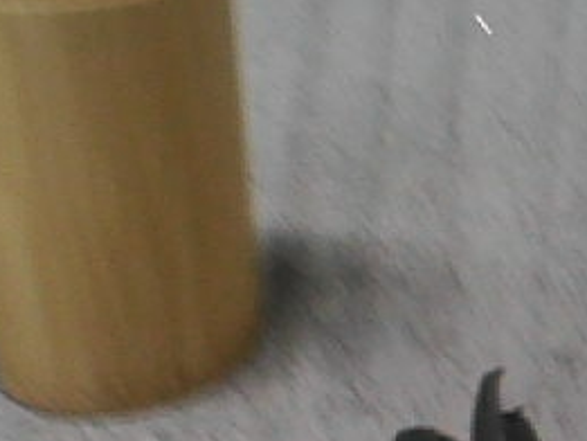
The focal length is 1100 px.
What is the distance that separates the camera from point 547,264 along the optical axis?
0.378 metres

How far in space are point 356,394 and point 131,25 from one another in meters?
0.125

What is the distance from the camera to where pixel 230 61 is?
305 millimetres

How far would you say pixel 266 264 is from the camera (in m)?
0.393

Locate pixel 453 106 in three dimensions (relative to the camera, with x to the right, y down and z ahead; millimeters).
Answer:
(72, -51, 494)

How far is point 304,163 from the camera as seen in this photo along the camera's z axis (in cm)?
45.7

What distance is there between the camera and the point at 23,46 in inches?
10.60

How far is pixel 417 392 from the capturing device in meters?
0.325

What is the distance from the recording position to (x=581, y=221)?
40.0cm

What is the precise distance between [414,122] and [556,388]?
0.188 meters

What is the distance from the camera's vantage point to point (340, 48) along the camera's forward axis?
1.850ft

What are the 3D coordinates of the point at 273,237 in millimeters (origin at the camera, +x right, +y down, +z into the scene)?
(-7, 6, 408)

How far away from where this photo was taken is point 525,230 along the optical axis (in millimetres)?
399

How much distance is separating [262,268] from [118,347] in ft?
0.279

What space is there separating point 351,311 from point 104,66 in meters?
0.128

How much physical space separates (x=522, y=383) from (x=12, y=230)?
0.149 m

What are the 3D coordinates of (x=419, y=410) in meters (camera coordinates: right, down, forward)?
(0.036, 0.055, 0.318)
